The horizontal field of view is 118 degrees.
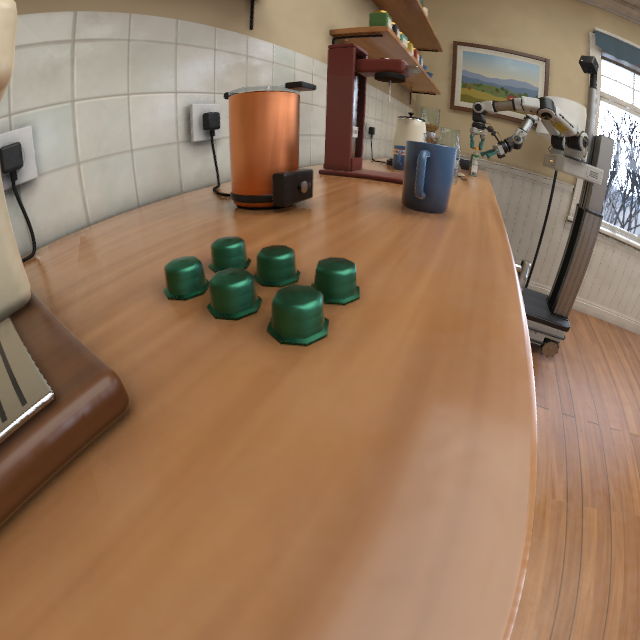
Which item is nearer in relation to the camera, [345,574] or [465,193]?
[345,574]

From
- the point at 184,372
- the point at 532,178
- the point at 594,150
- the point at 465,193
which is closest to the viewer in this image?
the point at 184,372

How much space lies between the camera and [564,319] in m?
1.452

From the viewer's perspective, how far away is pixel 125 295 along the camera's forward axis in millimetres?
213

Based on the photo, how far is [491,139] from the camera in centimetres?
183.6

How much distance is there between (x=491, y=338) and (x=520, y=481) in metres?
0.102

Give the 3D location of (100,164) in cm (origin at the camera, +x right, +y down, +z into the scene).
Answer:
(-37.2, -26.3, 38.9)

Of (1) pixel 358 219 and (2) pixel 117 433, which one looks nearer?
(2) pixel 117 433

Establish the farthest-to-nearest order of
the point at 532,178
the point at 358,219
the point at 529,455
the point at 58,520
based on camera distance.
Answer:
the point at 532,178 > the point at 358,219 > the point at 529,455 > the point at 58,520

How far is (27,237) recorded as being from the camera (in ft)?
1.032

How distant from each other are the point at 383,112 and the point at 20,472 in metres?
1.868

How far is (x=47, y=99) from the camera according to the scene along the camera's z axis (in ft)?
0.824

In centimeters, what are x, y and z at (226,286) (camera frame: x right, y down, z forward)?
(-5.6, -2.0, 18.1)

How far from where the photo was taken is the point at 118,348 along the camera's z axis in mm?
160

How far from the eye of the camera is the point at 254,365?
155 mm

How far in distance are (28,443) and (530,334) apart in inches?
78.78

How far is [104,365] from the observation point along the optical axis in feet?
0.375

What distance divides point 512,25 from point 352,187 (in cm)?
242.0

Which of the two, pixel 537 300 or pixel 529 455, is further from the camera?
pixel 537 300

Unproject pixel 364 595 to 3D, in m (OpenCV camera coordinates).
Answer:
(0.013, 0.083, 0.067)

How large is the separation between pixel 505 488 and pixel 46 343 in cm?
22.6

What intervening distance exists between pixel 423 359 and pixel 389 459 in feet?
0.220

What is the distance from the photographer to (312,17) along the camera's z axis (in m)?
0.671
